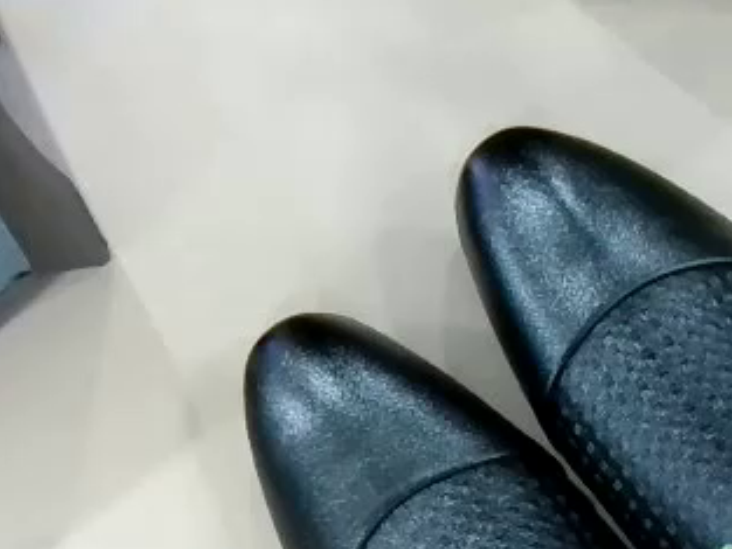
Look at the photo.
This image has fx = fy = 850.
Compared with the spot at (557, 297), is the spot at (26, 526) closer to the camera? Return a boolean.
false
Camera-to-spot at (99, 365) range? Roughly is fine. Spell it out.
eleven inches
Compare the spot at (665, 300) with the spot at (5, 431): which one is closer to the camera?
the spot at (665, 300)
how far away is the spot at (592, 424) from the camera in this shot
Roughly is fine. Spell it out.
eight inches
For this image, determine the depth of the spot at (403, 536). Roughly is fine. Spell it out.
eight inches
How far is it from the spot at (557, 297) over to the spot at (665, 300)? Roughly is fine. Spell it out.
one inch
